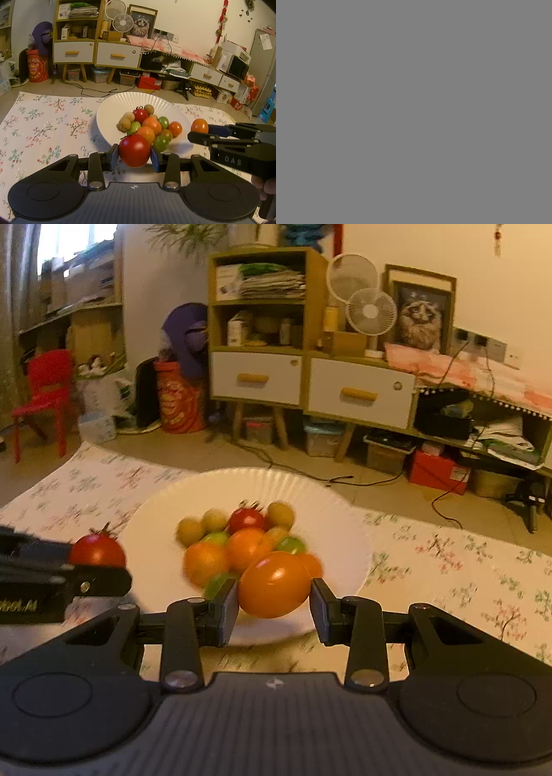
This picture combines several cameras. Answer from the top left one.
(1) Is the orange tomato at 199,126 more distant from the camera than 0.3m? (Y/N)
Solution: N
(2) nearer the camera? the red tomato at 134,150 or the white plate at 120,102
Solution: the red tomato
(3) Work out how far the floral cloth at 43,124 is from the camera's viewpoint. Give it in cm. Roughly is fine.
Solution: around 24cm
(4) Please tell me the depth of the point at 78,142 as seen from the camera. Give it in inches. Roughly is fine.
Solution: around 9in
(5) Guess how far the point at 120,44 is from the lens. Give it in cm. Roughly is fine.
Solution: around 90cm
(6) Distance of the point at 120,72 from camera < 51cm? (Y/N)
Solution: N
